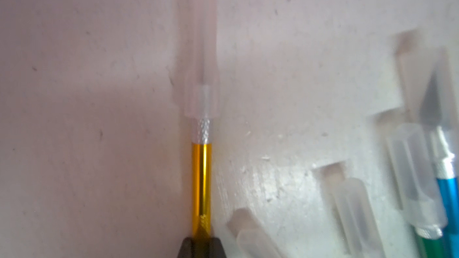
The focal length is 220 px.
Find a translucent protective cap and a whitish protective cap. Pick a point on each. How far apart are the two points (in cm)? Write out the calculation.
Translucent protective cap: at (201, 76), depth ≈ 8.0 cm
Whitish protective cap: at (423, 206), depth ≈ 8.8 cm
Offset across the image ≈ 10.1 cm
Depth offset = 8.8 - 8.0 = 0.8 cm
Distance = sqrt(offset across the image^2 + depth offset^2) = sqrt(10.1^2 + 0.8^2) = 10.1 cm
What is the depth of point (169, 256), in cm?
9.6
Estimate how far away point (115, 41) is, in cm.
7.7
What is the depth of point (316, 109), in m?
0.084
